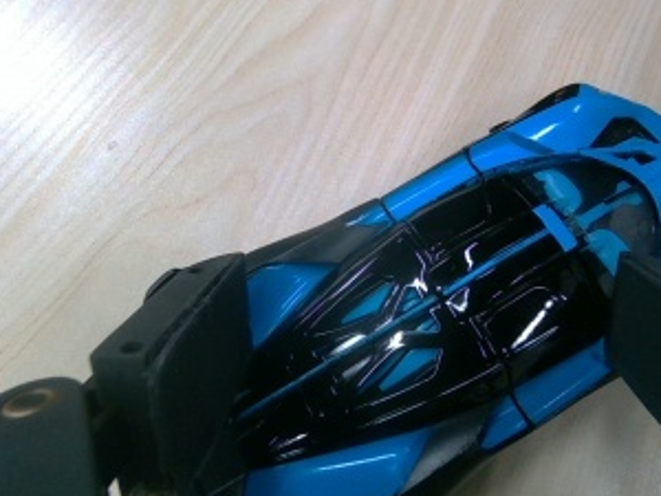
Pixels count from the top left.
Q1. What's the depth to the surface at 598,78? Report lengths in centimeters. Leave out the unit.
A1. 15.1

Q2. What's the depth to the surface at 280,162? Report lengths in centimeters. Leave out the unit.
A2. 15.2

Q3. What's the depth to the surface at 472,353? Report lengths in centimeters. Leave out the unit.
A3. 9.1

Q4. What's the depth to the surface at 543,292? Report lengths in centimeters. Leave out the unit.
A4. 9.2

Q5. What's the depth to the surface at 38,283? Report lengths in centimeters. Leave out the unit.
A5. 14.6

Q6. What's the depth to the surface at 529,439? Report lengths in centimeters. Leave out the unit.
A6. 11.2

